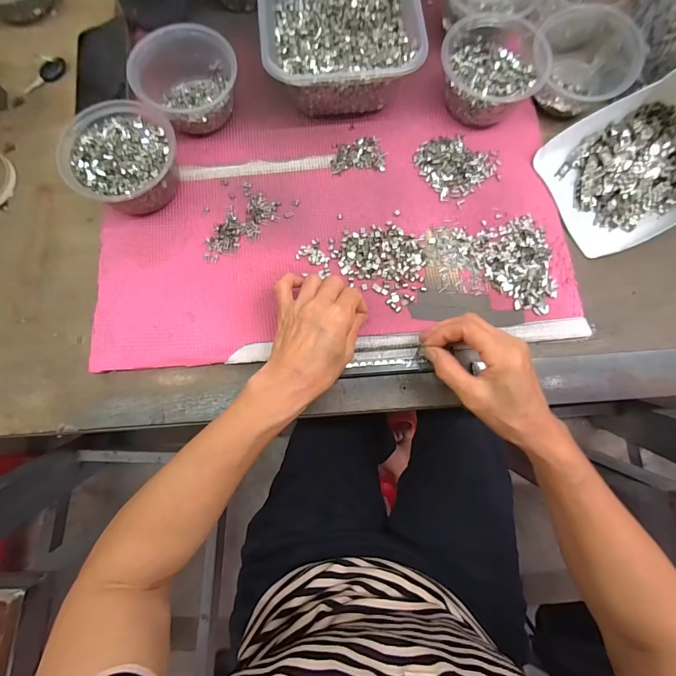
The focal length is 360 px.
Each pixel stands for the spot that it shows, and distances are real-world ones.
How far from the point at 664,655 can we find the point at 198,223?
560mm

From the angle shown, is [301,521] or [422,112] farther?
[301,521]

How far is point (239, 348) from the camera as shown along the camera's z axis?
0.383 meters

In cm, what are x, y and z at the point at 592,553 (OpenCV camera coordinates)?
(21.3, 18.1, 30.4)

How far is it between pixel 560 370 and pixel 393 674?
12.17 inches

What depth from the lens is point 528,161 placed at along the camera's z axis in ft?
1.412

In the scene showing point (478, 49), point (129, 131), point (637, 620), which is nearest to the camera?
point (637, 620)

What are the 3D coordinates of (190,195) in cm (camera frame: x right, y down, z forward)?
(-17.0, -16.5, 42.1)

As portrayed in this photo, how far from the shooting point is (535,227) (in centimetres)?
41.2

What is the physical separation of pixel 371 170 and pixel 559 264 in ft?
0.780

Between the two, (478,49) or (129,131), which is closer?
(129,131)

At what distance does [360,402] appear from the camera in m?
0.386

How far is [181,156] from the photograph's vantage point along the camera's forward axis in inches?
16.87

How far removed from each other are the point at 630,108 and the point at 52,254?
0.686 m

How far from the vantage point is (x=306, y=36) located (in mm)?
420

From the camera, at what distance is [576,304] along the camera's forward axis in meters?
0.394

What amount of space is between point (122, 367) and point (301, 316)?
20.8 cm

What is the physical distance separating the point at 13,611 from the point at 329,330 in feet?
1.454

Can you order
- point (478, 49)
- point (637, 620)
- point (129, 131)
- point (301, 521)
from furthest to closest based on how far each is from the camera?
point (301, 521) > point (478, 49) > point (129, 131) > point (637, 620)

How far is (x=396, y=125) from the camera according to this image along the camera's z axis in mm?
444

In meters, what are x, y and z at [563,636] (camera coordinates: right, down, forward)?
(0.375, 0.495, 0.603)

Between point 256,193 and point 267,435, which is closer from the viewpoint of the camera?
point 267,435

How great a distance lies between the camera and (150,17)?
46.5cm
